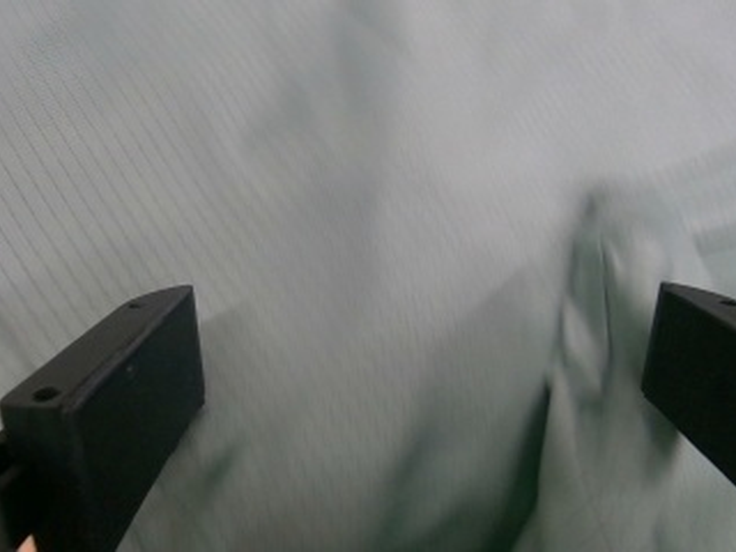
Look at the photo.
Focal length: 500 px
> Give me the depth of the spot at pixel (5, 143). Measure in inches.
Roughly 4.4 in from the viewpoint.
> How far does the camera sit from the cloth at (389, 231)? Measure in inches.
4.7 in, roughly.
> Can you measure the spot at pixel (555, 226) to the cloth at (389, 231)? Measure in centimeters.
Somewhere around 4.5 cm.
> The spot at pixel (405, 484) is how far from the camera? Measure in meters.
It's about 0.101 m away.
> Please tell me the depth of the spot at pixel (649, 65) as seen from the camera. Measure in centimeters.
Somewhere near 16.2 cm.
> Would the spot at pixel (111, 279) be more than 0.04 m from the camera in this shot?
yes
